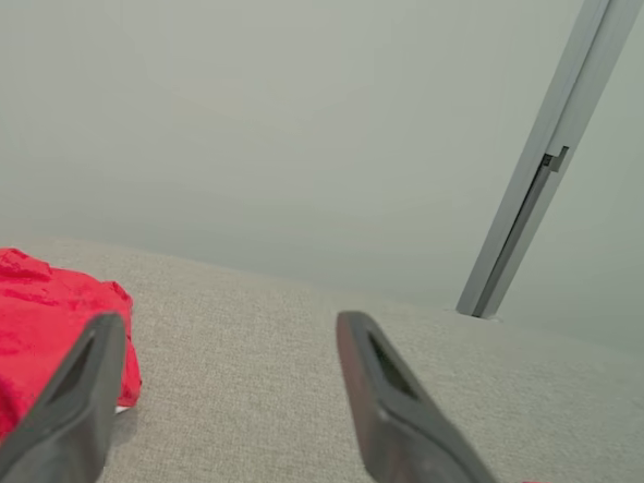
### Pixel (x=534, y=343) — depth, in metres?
0.50 metres

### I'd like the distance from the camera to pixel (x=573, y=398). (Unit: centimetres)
41 centimetres

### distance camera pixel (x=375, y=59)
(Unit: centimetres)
70 centimetres

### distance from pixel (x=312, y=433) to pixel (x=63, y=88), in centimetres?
60 centimetres

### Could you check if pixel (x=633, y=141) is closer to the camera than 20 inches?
Nope

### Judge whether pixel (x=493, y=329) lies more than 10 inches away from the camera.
Yep

